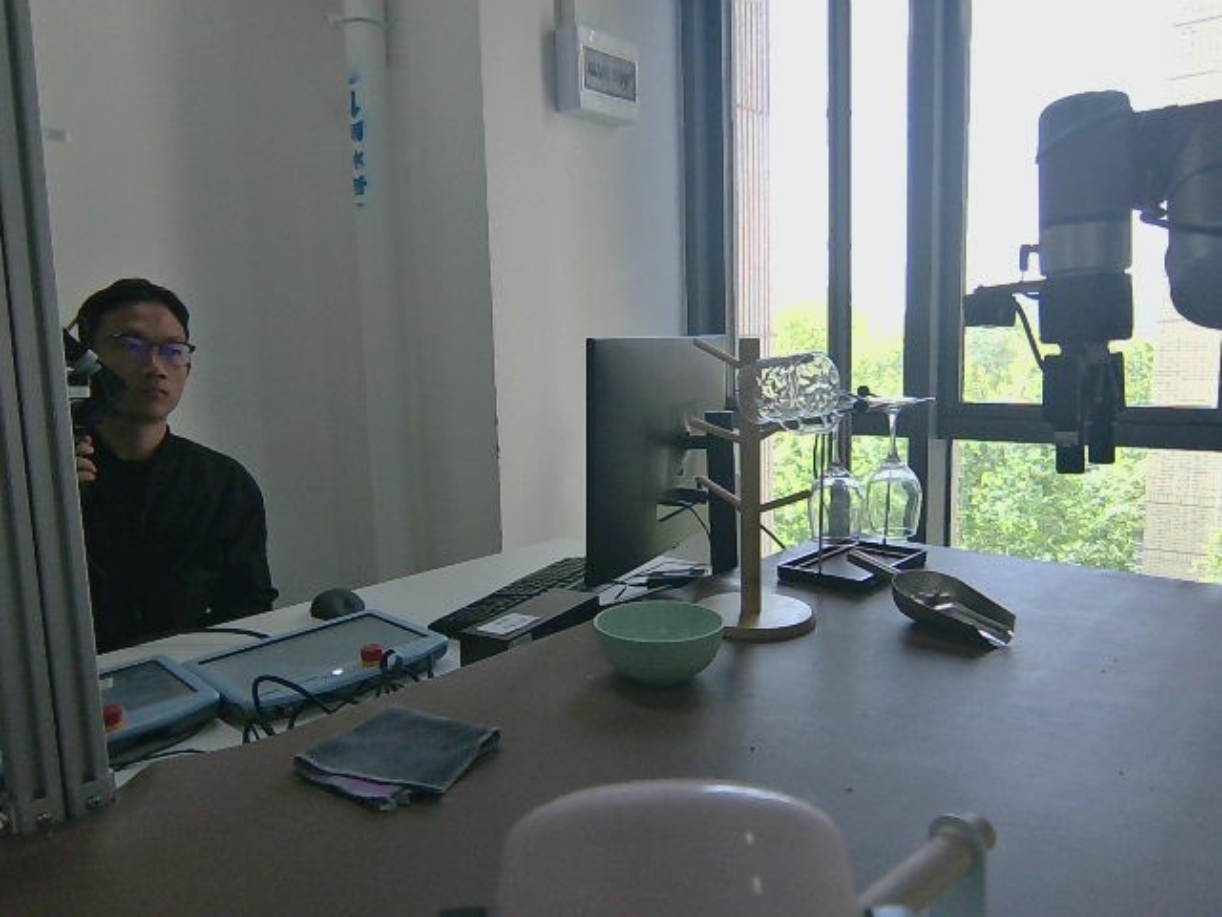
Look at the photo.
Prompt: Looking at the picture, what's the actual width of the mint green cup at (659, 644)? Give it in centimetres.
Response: Measured across, the mint green cup at (659, 644) comes to 11.8 centimeters.

